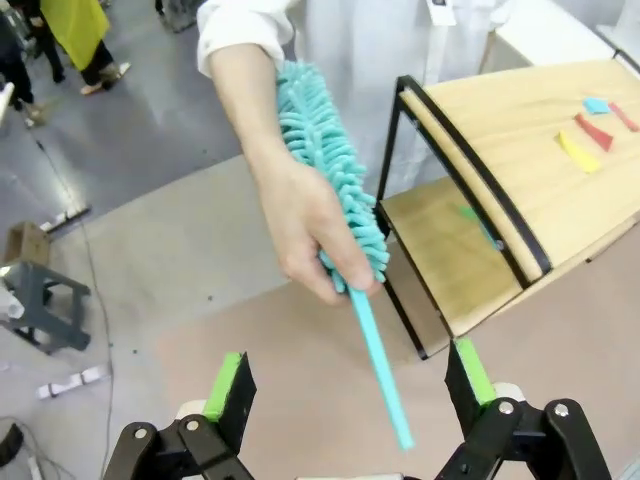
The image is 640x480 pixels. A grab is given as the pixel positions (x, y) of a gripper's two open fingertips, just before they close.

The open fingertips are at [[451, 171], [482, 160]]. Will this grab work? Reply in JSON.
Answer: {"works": true}

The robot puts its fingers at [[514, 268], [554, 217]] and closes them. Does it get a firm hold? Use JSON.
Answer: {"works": false, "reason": "off_balance"}

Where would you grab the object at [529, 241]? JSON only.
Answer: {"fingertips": [[430, 154], [497, 169]]}

